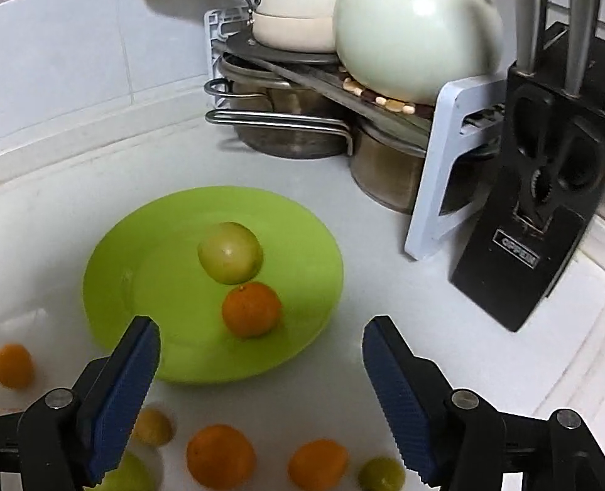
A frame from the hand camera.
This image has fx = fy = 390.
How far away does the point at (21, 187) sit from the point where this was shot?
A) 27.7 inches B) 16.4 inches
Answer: B
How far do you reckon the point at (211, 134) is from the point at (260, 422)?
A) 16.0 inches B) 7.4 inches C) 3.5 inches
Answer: A
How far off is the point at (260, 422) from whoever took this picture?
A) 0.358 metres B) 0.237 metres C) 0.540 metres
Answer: B
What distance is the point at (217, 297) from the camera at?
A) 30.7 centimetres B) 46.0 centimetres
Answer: A
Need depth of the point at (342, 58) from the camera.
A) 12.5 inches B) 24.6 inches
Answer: A
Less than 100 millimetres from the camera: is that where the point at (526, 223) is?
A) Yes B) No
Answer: B
